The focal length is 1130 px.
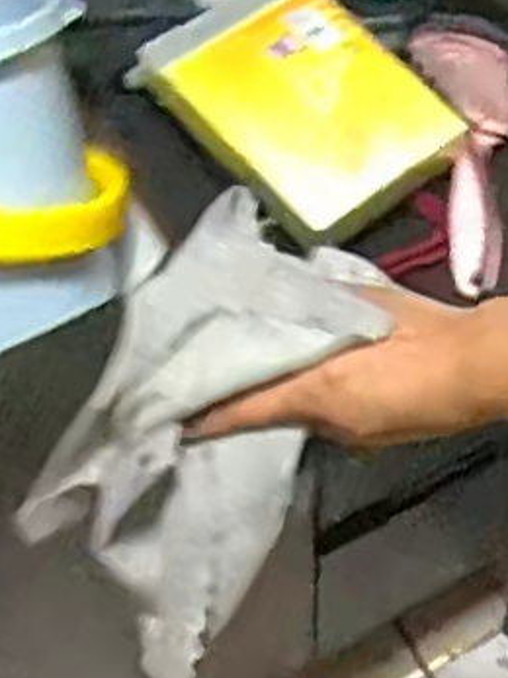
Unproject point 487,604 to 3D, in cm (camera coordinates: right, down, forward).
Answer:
(27.3, 30.8, 134.8)

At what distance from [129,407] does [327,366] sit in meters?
0.100

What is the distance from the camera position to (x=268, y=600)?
132.2cm

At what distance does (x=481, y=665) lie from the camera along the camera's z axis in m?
1.350

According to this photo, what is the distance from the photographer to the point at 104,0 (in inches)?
35.68

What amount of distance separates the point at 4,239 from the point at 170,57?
0.579 ft

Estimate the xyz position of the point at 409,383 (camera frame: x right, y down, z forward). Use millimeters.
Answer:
(71, 20, 515)

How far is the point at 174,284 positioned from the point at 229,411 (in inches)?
2.66

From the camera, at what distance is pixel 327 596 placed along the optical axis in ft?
4.434

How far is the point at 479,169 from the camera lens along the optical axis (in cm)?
71.1

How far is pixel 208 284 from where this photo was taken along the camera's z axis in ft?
1.799

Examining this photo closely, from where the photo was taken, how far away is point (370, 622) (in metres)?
1.347

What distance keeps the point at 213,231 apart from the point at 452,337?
14.4cm

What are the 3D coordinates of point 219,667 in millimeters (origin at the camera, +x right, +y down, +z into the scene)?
(-38, 364, 1306)

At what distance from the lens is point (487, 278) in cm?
69.3

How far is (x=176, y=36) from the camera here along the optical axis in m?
0.743
